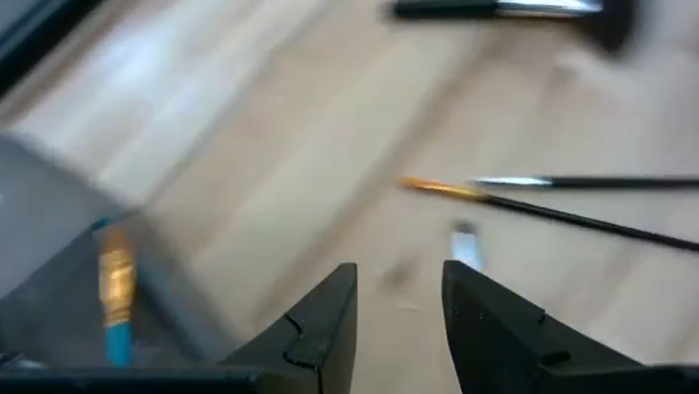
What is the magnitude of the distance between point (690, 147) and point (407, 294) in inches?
6.58

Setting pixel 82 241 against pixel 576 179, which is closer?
pixel 576 179

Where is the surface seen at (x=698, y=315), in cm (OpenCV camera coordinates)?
(16.3, 5.5, 18.5)

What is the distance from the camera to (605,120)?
8.67 inches

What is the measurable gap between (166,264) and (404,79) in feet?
0.562

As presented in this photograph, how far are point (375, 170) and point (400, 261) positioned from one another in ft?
0.172

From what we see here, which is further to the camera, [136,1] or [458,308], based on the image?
[136,1]

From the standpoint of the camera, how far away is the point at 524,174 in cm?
21.8

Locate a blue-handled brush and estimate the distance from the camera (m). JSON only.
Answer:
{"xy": [115, 307], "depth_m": 0.216}

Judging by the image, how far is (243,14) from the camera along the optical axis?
27.4 cm

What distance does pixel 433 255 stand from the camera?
0.212m

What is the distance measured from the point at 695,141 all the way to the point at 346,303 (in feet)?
0.750

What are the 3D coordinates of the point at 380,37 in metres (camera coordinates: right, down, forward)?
(0.019, -0.098, 0.255)

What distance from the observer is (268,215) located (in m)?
0.233

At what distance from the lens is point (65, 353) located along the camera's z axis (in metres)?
0.225

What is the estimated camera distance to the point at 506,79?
9.26 inches

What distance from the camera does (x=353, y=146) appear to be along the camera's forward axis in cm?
23.7

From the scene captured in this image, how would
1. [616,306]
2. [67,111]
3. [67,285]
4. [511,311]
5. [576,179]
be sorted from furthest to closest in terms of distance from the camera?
[67,111] → [67,285] → [576,179] → [616,306] → [511,311]
